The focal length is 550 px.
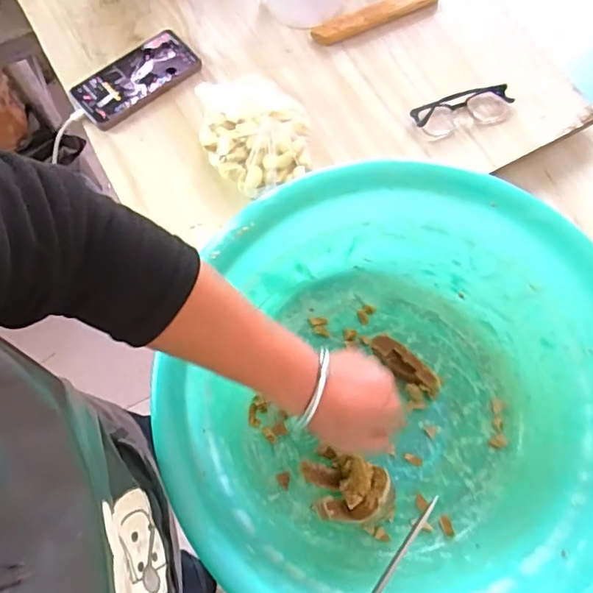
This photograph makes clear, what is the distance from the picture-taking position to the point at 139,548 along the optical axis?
1.125 ft

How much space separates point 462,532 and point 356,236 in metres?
0.324

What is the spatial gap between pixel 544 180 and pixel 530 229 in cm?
23.2

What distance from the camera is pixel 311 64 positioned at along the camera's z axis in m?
0.735

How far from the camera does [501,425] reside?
0.596 metres

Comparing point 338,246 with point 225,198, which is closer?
point 338,246

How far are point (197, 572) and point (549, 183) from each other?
0.959m

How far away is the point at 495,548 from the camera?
518mm

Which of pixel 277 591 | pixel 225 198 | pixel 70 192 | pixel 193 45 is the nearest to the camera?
pixel 70 192

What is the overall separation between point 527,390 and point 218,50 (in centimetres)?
58.9

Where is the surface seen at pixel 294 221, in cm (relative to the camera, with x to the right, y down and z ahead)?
(-0.2, -7.4, 53.8)

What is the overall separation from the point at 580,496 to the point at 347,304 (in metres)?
0.304

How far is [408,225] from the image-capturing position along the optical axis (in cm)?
57.7

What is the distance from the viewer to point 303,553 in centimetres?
50.6

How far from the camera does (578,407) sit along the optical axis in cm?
52.7

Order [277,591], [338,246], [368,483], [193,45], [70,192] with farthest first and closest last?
[193,45]
[338,246]
[368,483]
[277,591]
[70,192]

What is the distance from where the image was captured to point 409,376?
1.927 feet

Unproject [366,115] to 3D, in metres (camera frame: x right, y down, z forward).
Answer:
(0.092, -0.237, 0.716)

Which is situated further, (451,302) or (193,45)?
(193,45)

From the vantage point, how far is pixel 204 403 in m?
0.509

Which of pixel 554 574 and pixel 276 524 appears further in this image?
pixel 276 524

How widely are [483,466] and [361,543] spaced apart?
0.506 ft

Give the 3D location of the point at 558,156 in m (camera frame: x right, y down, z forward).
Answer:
(0.337, -0.181, 0.704)
